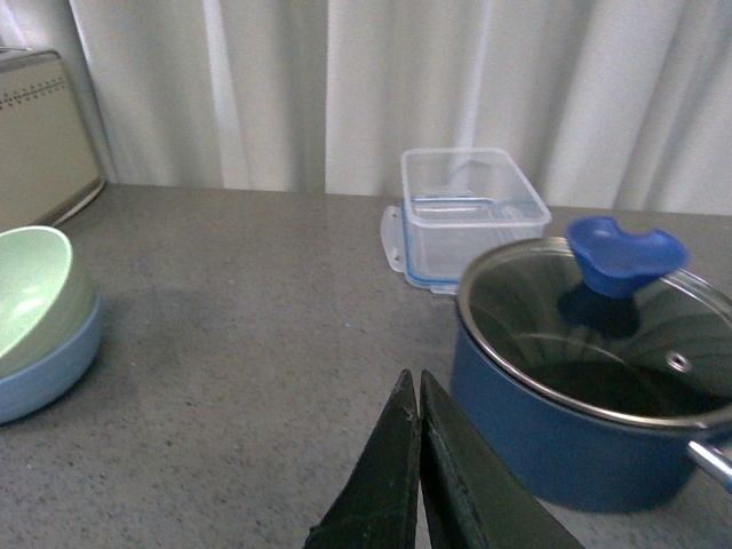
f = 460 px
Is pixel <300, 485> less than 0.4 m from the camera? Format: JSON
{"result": true}
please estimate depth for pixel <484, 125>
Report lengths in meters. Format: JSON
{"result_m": 0.567}
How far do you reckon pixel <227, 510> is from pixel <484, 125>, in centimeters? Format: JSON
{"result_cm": 50.3}
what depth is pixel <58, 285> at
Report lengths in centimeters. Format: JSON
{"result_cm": 28.6}
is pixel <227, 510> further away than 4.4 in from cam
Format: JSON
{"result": true}
